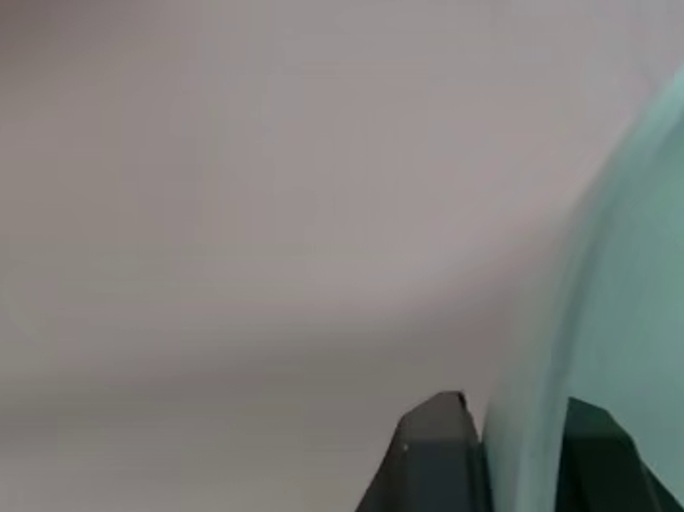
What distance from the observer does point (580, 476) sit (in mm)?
64

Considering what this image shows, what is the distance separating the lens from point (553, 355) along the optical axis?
0.07m

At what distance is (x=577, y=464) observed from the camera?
6.5 centimetres

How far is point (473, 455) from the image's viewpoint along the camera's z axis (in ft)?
0.22

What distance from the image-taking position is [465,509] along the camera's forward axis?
6.2 centimetres

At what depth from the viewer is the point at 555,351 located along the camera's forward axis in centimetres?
6.6
